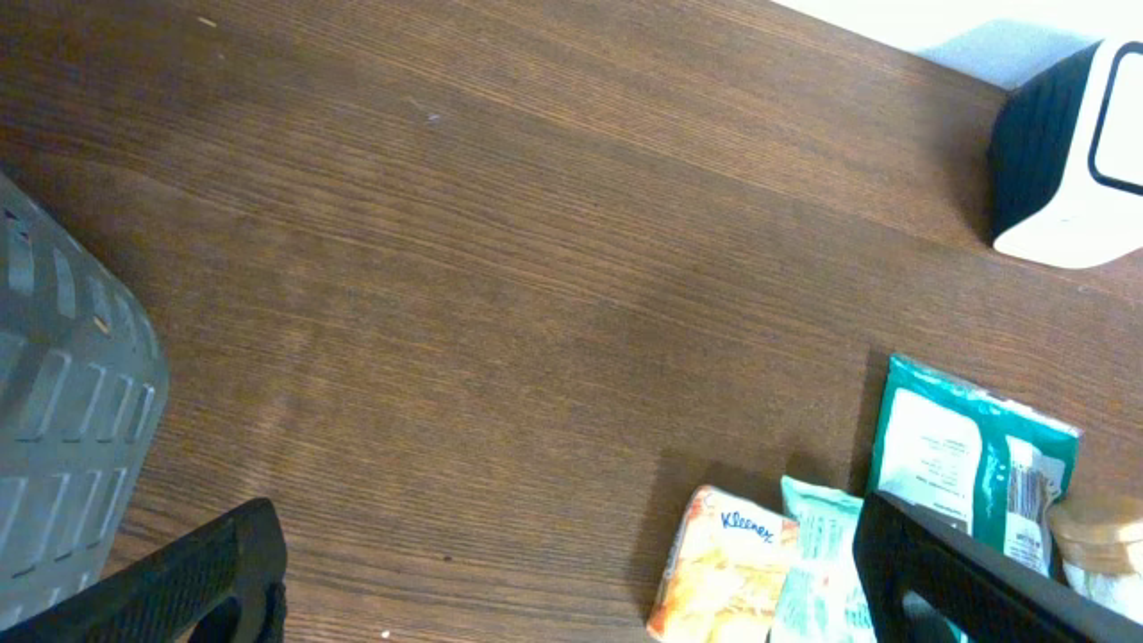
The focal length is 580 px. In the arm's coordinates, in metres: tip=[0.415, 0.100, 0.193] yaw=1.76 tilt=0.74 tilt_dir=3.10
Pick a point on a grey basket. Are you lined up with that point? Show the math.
Grey basket: at (84, 381)
Spot straight below the gripper: (482, 493)
Offset right in the image ≈ -0.138 m
Offset up in the image ≈ 0.037 m
Image right, in the arm's axes = (cos(yaw), sin(yaw)) = (cos(1.76), sin(1.76)) = (-0.188, 0.982)
Image up, in the arm's axes = (-sin(yaw), cos(yaw)) = (-0.982, -0.188)
Move = offset right · image right + offset up · image up = -0.138 · (-0.188, 0.982) + 0.037 · (-0.982, -0.188) = (-0.010, -0.142) m
Goal = tip + move = (0.415, 0.100) + (-0.010, -0.142) = (0.405, -0.042) m
Length of the move = √((-0.010)² + (-0.142)²) = 0.142 m
Lined up (within 0.02 m)? 0.142 ≥ 0.02, so no
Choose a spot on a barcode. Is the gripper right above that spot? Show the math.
Barcode: at (1026, 481)
Spot straight below the gripper: (482, 493)
Offset right in the image ≈ 0.321 m
Offset up in the image ≈ 0.010 m
Image right, in the arm's axes = (cos(yaw), sin(yaw)) = (cos(1.76), sin(1.76)) = (-0.188, 0.982)
Image up, in the arm's axes = (-sin(yaw), cos(yaw)) = (-0.982, -0.188)
Move = offset right · image right + offset up · image up = 0.321 · (-0.188, 0.982) + 0.010 · (-0.982, -0.188) = (-0.070, 0.313) m
Goal = tip + move = (0.415, 0.100) + (-0.070, 0.313) = (0.345, 0.413) m
Length of the move = √((-0.070)² + 0.313²) = 0.321 m
Lined up (within 0.02 m)? 0.321 ≥ 0.02, so no
